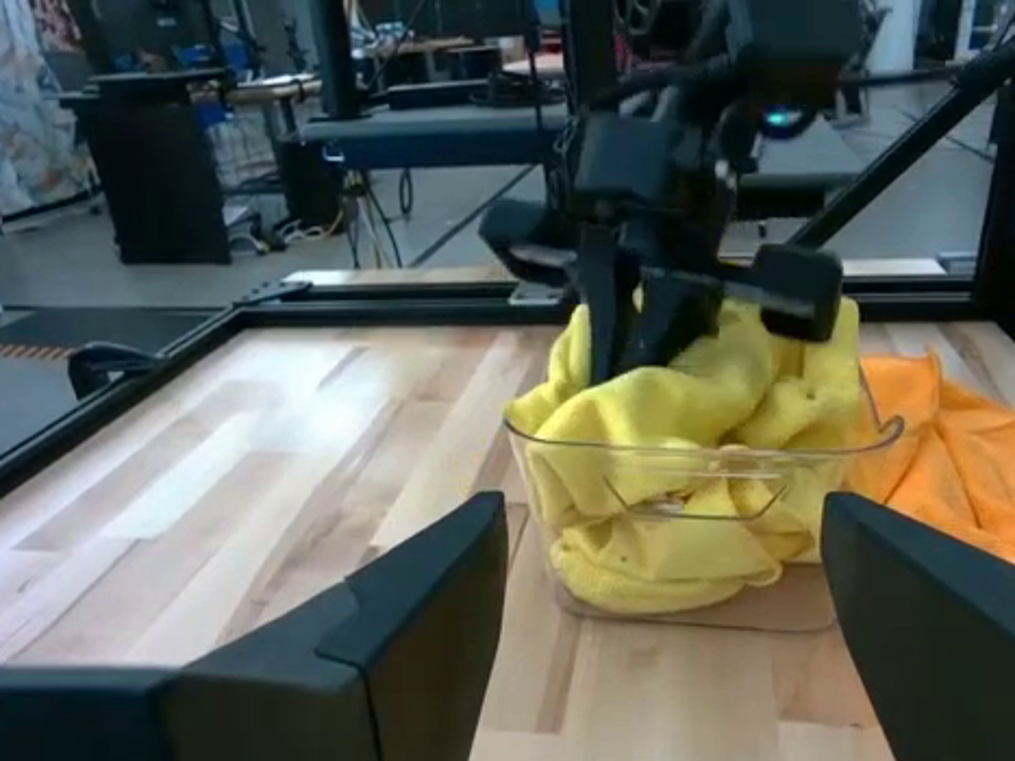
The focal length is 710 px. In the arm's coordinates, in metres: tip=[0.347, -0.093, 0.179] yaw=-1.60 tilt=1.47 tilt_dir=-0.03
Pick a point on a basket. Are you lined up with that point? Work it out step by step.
Basket: pixel (644, 490)
Where the gripper would land if it went straight down: below the image
Offset right in the image ≈ 0.004 m
Offset up in the image ≈ 0.158 m
Image right, in the arm's axes = (cos(yaw), sin(yaw)) = (cos(-1.60), sin(-1.60)) = (-0.029, -1.000)
Image up, in the arm's axes = (-sin(yaw), cos(yaw)) = (1.000, -0.029)
Move = offset right · image right + offset up · image up = 0.004 · (-0.029, -1.000) + 0.158 · (1.000, -0.029) = (0.158, -0.009) m
Goal = tip + move = (0.347, -0.093) + (0.158, -0.009) = (0.505, -0.102) m
Distance to move = √(0.158² + (-0.009)²) = 0.158 m
Lined up (within 0.02 m)? 0.158 ≥ 0.02, so no
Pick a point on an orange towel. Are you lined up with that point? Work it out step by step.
Orange towel: pixel (972, 475)
Where the gripper would land if it went straight down: below the image
Offset right in the image ≈ 0.194 m
Offset up in the image ≈ 0.247 m
Image right, in the arm's axes = (cos(yaw), sin(yaw)) = (cos(-1.60), sin(-1.60)) = (-0.029, -1.000)
Image up, in the arm's axes = (-sin(yaw), cos(yaw)) = (1.000, -0.029)
Move = offset right · image right + offset up · image up = 0.194 · (-0.029, -1.000) + 0.247 · (1.000, -0.029) = (0.241, -0.201) m
Goal = tip + move = (0.347, -0.093) + (0.241, -0.201) = (0.588, -0.294) m
Distance to move = √(0.241² + (-0.201)²) = 0.314 m
Lined up (within 0.02 m)? 0.314 ≥ 0.02, so no
